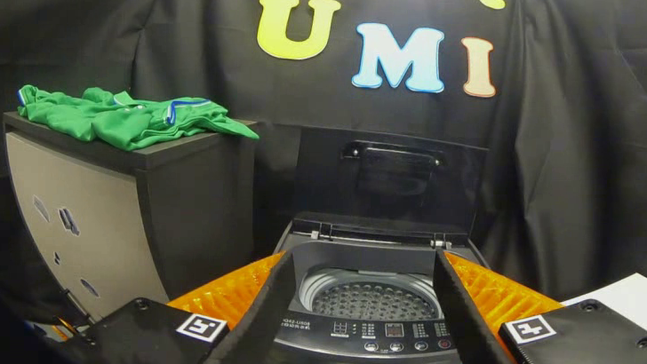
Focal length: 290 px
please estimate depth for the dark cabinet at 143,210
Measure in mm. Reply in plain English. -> Approximately 217 mm.
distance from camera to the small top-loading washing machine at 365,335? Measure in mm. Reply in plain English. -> I'd say 332 mm.
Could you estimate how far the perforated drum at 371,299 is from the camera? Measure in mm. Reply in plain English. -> Its depth is about 507 mm.
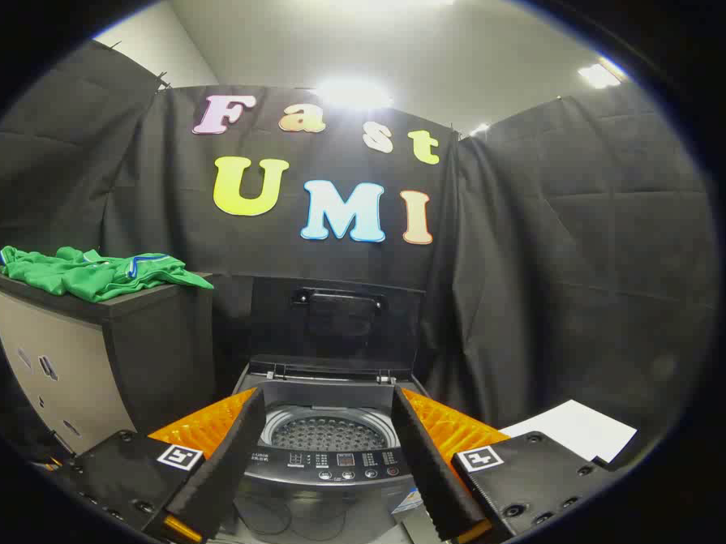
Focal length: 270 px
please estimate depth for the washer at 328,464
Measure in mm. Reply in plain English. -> Approximately 272 mm.
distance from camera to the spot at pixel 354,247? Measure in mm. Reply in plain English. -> I'd say 1120 mm.
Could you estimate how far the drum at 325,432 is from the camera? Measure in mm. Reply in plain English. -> Its depth is about 434 mm.
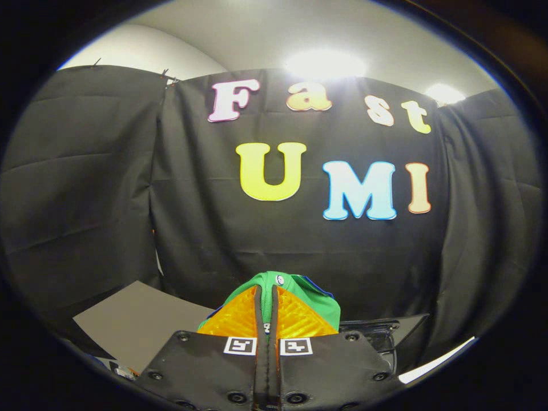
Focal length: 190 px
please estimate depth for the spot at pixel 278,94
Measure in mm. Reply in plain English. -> Approximately 832 mm.
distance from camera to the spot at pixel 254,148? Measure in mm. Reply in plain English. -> I'd say 860 mm.
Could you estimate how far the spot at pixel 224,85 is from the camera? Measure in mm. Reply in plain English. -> Its depth is about 839 mm.
